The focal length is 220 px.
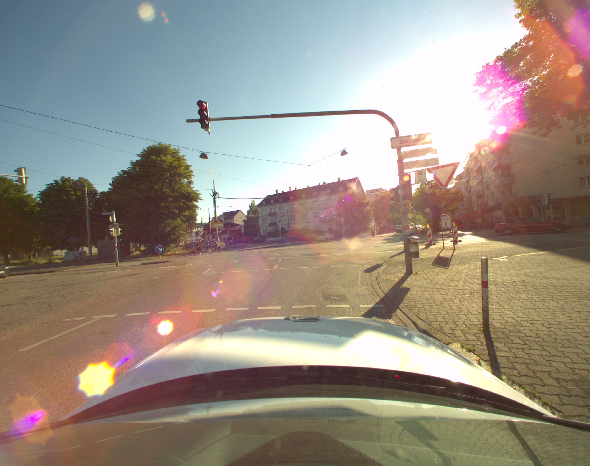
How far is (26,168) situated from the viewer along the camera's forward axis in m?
11.9

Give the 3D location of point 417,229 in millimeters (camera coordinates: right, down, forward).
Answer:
(28366, -468, 53105)

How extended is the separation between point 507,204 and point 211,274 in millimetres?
38805

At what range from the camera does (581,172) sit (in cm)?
2845

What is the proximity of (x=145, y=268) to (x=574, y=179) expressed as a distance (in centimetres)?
4872

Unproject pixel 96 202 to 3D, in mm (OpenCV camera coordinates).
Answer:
(-35535, -4990, 38776)

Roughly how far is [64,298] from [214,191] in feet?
92.0

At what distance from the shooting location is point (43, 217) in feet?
112

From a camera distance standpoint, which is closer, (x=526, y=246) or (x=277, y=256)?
(x=526, y=246)

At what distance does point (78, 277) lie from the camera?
1201 centimetres

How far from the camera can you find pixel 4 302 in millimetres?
7402

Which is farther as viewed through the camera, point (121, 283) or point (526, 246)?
point (526, 246)

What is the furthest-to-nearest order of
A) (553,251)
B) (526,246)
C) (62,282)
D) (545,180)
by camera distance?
(545,180), (62,282), (526,246), (553,251)

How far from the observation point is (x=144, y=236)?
3307cm

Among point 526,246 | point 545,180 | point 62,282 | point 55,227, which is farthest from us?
point 55,227

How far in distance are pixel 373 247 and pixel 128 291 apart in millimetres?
14484

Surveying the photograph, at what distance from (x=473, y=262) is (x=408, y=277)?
2.77 m

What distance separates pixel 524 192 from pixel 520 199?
1965mm

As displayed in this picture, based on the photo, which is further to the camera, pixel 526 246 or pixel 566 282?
pixel 526 246

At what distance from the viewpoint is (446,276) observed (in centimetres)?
610

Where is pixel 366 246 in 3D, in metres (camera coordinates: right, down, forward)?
(5.43, 1.15, 17.69)

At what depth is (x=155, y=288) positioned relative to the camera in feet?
23.6

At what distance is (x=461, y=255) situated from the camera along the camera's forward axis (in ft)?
29.4
